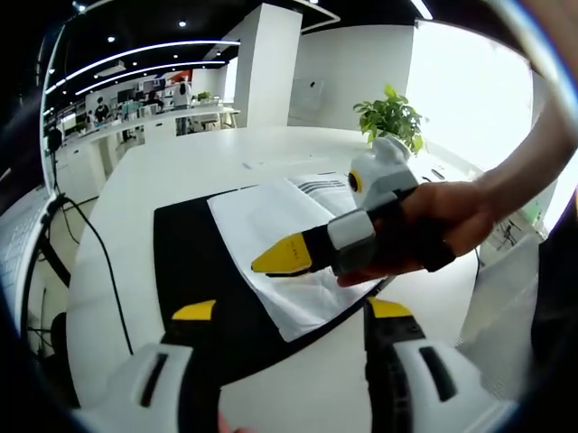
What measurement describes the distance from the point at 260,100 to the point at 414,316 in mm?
3003

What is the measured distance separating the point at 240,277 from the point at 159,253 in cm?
13.2

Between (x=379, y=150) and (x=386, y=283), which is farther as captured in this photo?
(x=386, y=283)

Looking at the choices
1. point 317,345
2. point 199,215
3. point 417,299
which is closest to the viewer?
point 317,345

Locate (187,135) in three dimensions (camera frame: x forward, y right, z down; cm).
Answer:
(79.8, -52.6, -41.0)

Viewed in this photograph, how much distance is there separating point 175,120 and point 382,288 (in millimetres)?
2413

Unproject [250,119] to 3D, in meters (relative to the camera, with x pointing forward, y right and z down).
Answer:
(2.561, -0.613, -1.466)

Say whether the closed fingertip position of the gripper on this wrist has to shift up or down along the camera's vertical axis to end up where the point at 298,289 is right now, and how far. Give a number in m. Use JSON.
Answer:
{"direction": "down", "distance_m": 0.027}

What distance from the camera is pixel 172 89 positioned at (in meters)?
3.12

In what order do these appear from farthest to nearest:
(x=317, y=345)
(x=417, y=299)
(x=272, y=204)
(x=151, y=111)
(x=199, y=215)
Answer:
(x=151, y=111) > (x=272, y=204) > (x=199, y=215) > (x=417, y=299) > (x=317, y=345)

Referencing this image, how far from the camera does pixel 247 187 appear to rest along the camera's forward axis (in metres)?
0.41

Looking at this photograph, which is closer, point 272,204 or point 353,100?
point 272,204

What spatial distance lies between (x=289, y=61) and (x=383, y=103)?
244.3 cm

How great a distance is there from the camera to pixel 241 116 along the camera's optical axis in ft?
8.56

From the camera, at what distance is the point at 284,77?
2.38 m

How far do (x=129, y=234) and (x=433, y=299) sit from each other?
1.660 feet

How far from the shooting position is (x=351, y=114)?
8.300ft

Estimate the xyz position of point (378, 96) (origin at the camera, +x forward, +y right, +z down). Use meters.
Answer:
(2.102, 1.245, -1.703)

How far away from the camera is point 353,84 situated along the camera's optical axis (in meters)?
2.30

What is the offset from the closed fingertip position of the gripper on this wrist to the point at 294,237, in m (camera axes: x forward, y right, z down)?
(0.044, 0.000, -0.041)

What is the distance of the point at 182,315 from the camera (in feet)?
0.26

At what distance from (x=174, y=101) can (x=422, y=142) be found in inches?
182.13

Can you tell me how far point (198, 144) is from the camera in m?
0.66

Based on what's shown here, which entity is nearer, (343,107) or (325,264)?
(325,264)

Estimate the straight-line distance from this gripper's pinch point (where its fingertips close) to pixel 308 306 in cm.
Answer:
9.2

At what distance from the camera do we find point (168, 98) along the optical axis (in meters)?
3.18

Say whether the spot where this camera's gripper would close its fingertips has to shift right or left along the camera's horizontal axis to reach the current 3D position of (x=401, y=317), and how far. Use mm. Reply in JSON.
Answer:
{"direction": "right", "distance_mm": 50}
